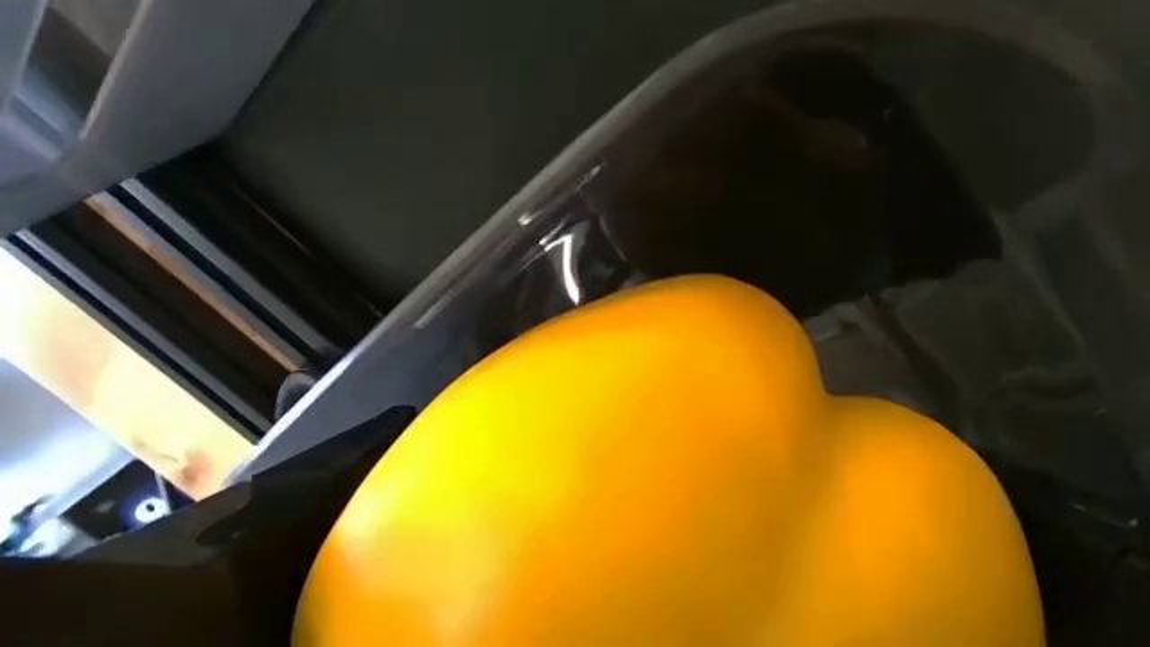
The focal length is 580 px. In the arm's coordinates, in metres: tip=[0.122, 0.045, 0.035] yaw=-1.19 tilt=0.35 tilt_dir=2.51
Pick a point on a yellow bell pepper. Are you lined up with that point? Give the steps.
Yellow bell pepper: pixel (633, 495)
Spot straight below the gripper: (680, 300)
Error right in the image ≈ 0.008 m (measured in the arm's xy plane; from this camera angle, the point appears left of the landing spot)
Error up in the image ≈ 0.028 m (measured in the arm's xy plane; from this camera angle, the point appears below the landing spot)
Image right, in the arm's axes = (cos(yaw), sin(yaw)) = (cos(-1.19), sin(-1.19)) = (0.372, -0.928)
Image up, in the arm's axes = (-sin(yaw), cos(yaw)) = (0.928, 0.372)
Move = error right × image right + error up × image up = 0.008 × (0.372, -0.928) + 0.028 × (0.928, 0.372) = (0.029, 0.003) m
Target = tip + move = (0.122, 0.045) + (0.029, 0.003) = (0.151, 0.048) m
Distance to move = √(0.029² + 0.003²) = 0.029 m
Lined up (within 0.02 m)? 0.029 ≥ 0.02, so no
